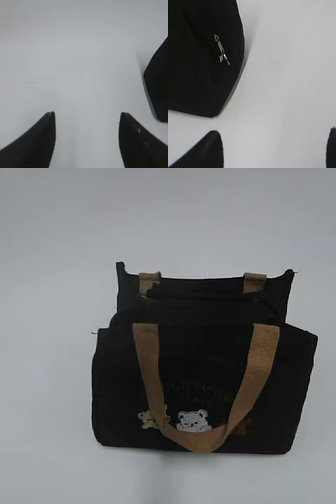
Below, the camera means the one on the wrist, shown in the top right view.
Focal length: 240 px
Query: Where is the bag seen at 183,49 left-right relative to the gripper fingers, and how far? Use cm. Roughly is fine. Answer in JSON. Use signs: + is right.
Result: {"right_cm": -10}
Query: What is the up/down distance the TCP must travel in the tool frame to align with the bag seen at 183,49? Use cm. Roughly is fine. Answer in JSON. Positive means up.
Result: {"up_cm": 1}
